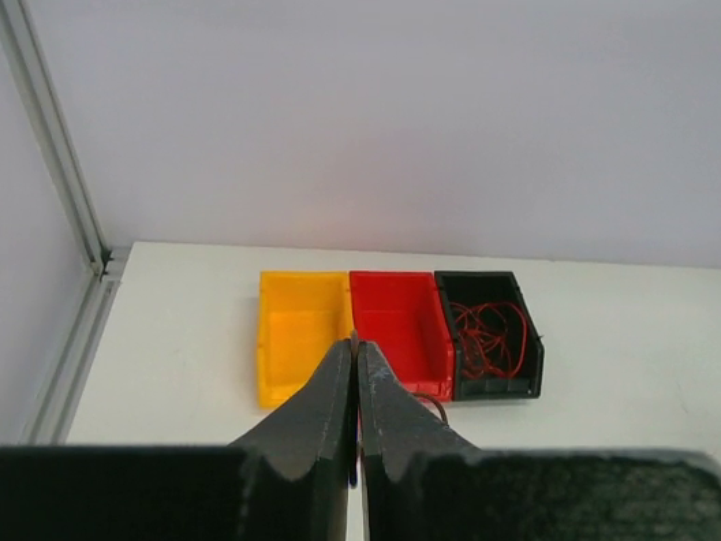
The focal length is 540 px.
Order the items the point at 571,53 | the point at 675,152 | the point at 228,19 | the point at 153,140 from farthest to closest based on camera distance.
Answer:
the point at 675,152 → the point at 153,140 → the point at 571,53 → the point at 228,19

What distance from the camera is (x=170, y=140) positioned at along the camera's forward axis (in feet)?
2.349

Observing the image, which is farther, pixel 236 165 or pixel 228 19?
pixel 236 165

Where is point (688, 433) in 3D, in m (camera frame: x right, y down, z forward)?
(0.436, 0.217, 0.696)

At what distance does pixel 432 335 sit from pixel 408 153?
25.4 centimetres

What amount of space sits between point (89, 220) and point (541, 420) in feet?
2.273

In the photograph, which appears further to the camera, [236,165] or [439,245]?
[439,245]

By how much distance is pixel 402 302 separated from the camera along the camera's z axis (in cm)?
77.7

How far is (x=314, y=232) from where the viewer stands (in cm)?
85.2

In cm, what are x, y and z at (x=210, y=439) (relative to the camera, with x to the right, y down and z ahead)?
(-17.8, 20.0, 62.8)

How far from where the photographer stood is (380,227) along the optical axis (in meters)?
0.851

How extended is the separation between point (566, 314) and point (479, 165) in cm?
26.8

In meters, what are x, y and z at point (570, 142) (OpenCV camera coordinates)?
(0.295, -0.179, 0.756)

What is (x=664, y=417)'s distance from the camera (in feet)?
2.334

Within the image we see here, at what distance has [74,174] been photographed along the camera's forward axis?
2.384 feet

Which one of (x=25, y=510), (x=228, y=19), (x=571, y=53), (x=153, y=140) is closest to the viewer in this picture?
(x=25, y=510)

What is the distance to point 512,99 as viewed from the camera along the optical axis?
703 millimetres

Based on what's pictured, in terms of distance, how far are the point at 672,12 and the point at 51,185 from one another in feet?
2.625

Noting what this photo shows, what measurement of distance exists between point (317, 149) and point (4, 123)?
14.37 inches

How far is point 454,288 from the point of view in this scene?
2.513 ft

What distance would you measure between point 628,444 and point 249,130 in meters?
0.641

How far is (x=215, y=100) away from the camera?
2.231 ft

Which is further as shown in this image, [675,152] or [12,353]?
[675,152]
